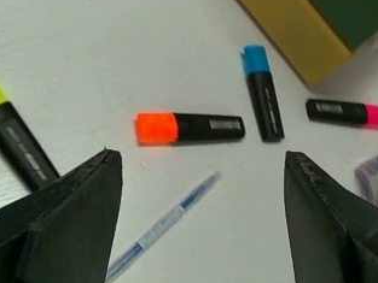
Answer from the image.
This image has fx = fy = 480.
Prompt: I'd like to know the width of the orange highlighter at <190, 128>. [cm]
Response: 2.7

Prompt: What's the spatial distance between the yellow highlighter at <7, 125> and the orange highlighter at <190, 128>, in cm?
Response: 15.0

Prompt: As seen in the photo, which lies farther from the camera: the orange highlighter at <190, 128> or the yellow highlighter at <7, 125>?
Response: orange highlighter

